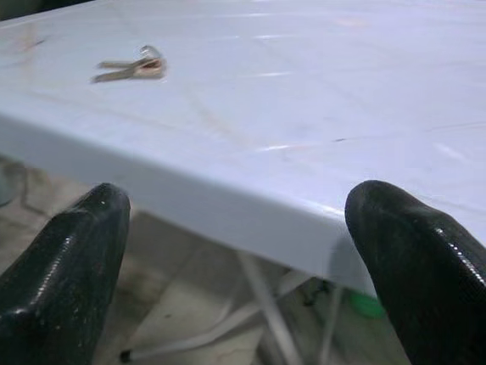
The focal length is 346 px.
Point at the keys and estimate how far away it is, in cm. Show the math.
Location: (131, 66)
Opposite edges: (99, 65), (164, 61)
Span in the image = √((164 − 99)² + (65 − 61)²) = 65 px
Physical span ≈ 5.3 cm
Depth = focal length × physical span / span in the image = 346 × 5.3 / 65 = 28.2 cm
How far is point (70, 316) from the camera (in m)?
0.062
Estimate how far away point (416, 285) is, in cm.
7.2
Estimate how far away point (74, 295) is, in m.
0.063
